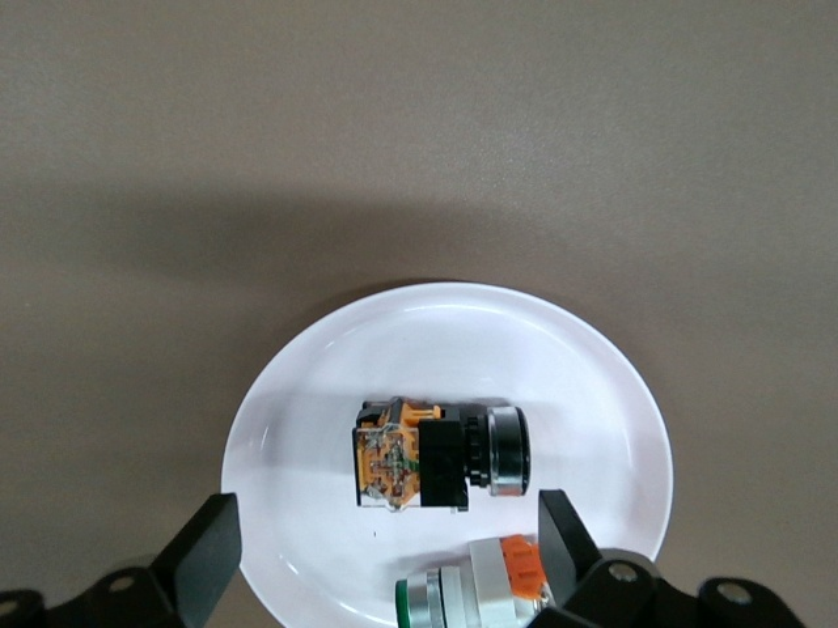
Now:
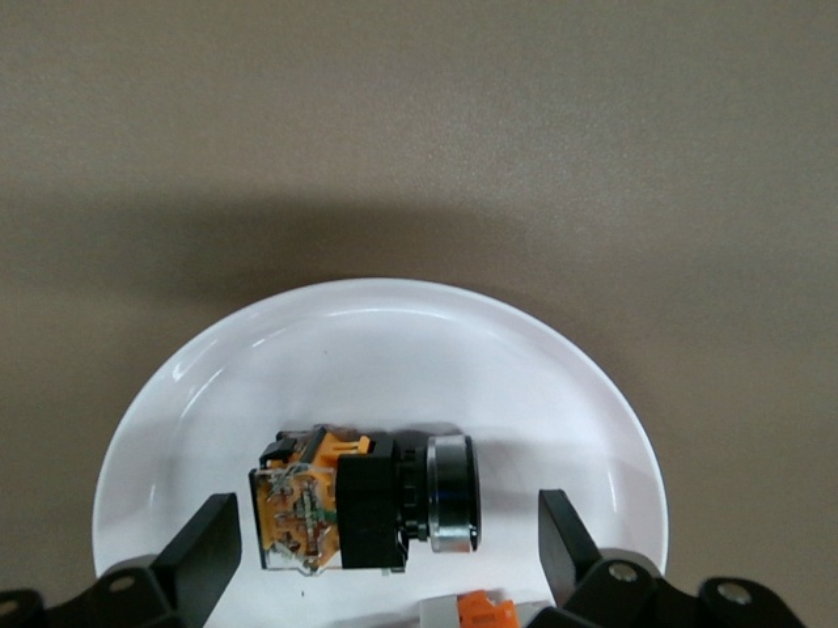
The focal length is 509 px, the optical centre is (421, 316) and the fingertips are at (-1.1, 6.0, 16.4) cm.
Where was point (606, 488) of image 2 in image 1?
[624, 453]
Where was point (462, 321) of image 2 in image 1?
[515, 316]
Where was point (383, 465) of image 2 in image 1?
[455, 427]
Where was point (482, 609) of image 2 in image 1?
[521, 547]
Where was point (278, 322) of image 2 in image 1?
[367, 315]
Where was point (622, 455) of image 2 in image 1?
[638, 427]
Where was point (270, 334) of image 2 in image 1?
[360, 324]
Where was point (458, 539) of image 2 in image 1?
[512, 486]
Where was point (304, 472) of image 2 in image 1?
[395, 431]
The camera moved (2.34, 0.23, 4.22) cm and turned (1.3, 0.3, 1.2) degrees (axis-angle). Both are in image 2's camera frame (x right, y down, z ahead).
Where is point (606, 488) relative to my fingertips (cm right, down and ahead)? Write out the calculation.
Same point in image 1: (624, 453)
Lens distortion: small
With the camera's turn undone = (624, 453) rotated by (-1.3, -0.3, -1.2) degrees = (625, 461)
Parallax in y = 461 − 488 = -27 px
Pixels from centre = 461 − 316 = 145 px
Depth = (focal length × move down − pixels from centre × move ahead) / parallax = (509 × 0.23 − 145 × 4.22) / (-27) = (117.07 − 611.9) / (-27) = -494.83 / (-27) = 18.3 cm
Right of the camera = (x − centre x) × depth / focal length = (606 − 421) × 18.3 / 509 = 6.7 cm
Down from the camera = (y − centre y) × depth / focal length = (488 − 316) × 18.3 / 509 = 6.2 cm
Offset = (right, down, depth) − fingertips = (6.7, 6.2, 18.3) − (-1.1, 6.0, 16.4) = (7.8, 0.2, 1.9) cm
If I closed now, would that point be between the fingertips? no
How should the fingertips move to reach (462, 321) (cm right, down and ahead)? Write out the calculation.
Same point in image 1: (515, 316)
Lens distortion: small
With the camera's turn undone = (515, 316) rotated by (-1.3, -0.3, -1.2) degrees = (512, 326)
Parallax in x = 512 − 462 = 50 px
Pixels from centre = 512 − 421 = 91 px
Depth = (focal length × move right − pixels from centre × move ahead) / parallax = (509 × 2.34 − 91 × 4.22) / 50 = (1191.06 − 384.02) / 50 = 807.04 / 50 = 16.1 cm
Right of the camera = (x − centre x) × depth / focal length = (462 − 421) × 16.1 / 509 = 1.3 cm
Down from the camera = (y − centre y) × depth / focal length = (321 − 316) × 16.1 / 509 = 0.2 cm
Offset = (right, down, depth) − fingertips = (1.3, 0.2, 16.1) − (-1.1, 6.0, 16.4) = (2.4, -5.8, -0.3) cm
If I closed now, would that point be between the fingertips? no
